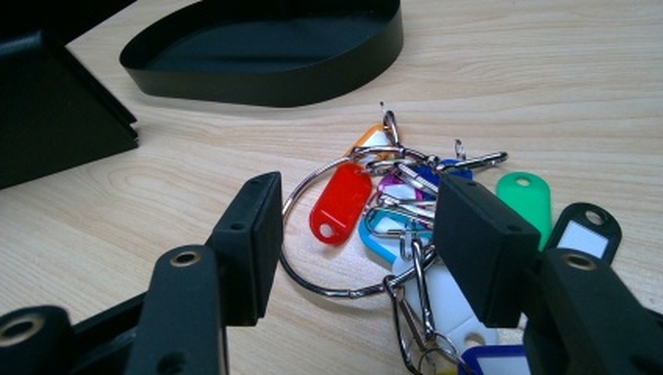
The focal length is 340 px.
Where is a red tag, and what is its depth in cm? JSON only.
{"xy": [344, 197], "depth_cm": 16.8}
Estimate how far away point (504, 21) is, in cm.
26.1
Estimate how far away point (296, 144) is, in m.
0.223
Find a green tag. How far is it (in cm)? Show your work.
Pixel: (523, 191)
Opposite edges: (509, 173), (551, 226)
Apparent size = sqrt((551 - 509)^2 + (226 - 173)^2) = 68 px
True size: about 3.2 cm
Depth = focal length * true size / apparent size = 340 * 3.2 / 68 = 16.0 cm
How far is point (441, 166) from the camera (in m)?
0.163
